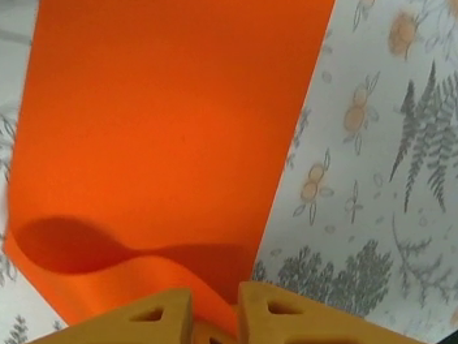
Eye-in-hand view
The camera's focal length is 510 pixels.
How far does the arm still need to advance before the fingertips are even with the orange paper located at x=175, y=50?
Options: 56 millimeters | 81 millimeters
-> 81 millimeters
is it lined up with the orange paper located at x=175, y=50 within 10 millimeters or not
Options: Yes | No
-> No
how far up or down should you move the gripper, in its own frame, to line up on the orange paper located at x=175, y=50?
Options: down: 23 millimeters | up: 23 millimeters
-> up: 23 millimeters
